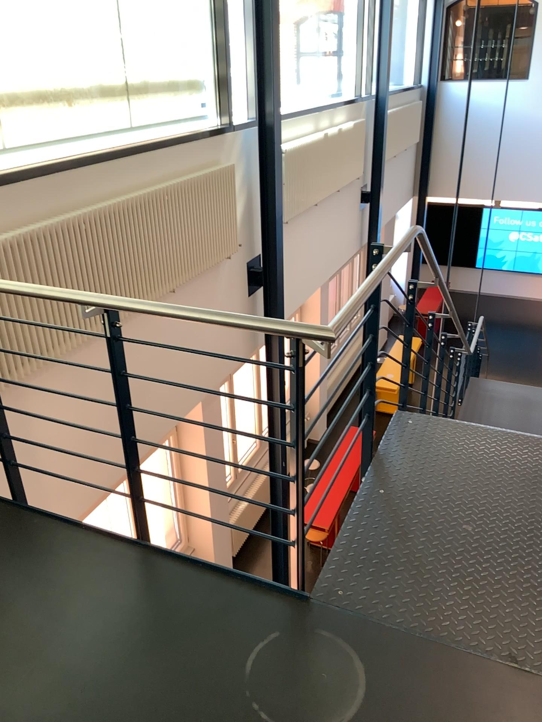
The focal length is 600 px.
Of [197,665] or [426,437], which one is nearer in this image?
[197,665]

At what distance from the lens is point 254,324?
1607mm

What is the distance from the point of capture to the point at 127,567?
2.12 meters

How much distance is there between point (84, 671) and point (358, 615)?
0.85 metres

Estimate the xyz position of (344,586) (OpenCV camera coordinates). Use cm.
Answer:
(25, 79, 202)

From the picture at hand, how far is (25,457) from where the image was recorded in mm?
3043

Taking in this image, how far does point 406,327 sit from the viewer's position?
3447mm

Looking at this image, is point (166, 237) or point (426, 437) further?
point (166, 237)

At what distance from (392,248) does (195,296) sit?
8.54ft

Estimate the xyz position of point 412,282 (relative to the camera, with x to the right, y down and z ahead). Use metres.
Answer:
(0.81, -0.41, 3.40)

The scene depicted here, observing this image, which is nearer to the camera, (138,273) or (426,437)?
(426,437)

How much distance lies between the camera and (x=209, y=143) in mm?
4703

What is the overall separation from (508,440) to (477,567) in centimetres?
87

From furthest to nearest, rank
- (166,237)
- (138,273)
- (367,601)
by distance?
(166,237) → (138,273) → (367,601)

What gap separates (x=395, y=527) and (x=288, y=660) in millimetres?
699

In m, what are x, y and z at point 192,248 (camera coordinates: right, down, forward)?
(-0.60, -0.80, 4.57)

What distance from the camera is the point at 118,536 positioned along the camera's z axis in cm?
226

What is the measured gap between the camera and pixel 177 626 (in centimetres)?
189

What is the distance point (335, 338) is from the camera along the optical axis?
164cm

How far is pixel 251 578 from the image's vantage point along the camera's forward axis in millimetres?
2084

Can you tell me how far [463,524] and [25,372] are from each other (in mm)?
2102

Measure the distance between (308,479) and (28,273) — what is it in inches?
75.1

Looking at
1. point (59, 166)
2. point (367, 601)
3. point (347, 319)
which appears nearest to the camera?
point (347, 319)
